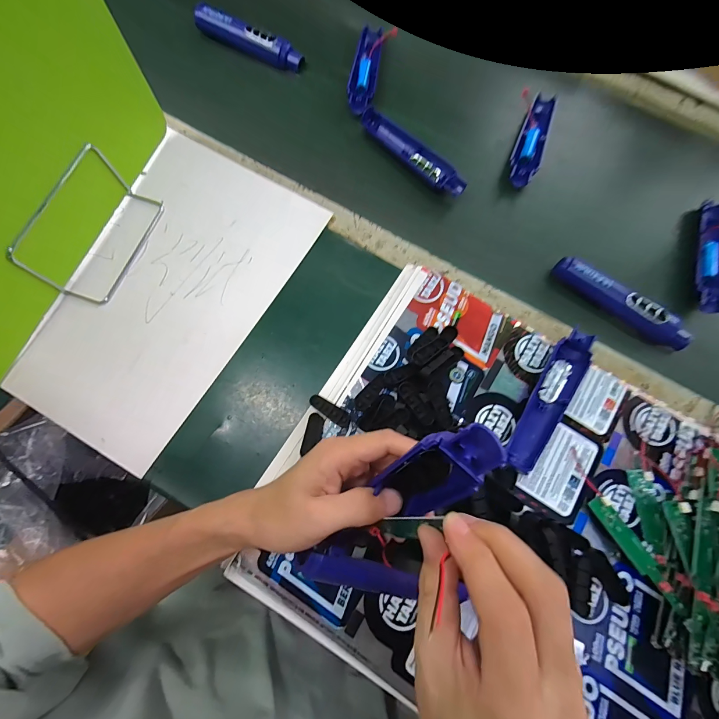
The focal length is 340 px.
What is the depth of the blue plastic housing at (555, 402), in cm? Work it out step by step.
Endpoints: (583, 333), (515, 470)
Actual size ≈ 16.3 cm
Apparent size = √((583 - 515)² + (470 - 333)²) = 153 px
Depth = focal length × actual size / apparent size = 340 × 16.3 / 153 = 36.2 cm
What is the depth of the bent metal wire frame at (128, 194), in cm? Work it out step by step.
Endpoints: (104, 155), (20, 270)
Actual size ≈ 15.8 cm
Apparent size = √((104 - 20)² + (270 - 155)²) = 142 px
Depth = focal length × actual size / apparent size = 340 × 15.8 / 142 = 37.8 cm
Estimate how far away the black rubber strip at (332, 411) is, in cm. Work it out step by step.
Endpoints: (310, 398), (350, 423)
Actual size ≈ 5.0 cm
Apparent size = √((350 - 310)² + (423 - 398)²) = 47 px
Depth = focal length × actual size / apparent size = 340 × 5.0 / 47 = 36.2 cm
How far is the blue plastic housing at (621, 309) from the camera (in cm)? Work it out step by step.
Endpoints: (558, 260), (687, 346)
Actual size ≈ 18.4 cm
Apparent size = √((687 - 558)² + (346 - 260)²) = 155 px
Depth = focal length × actual size / apparent size = 340 × 18.4 / 155 = 40.4 cm
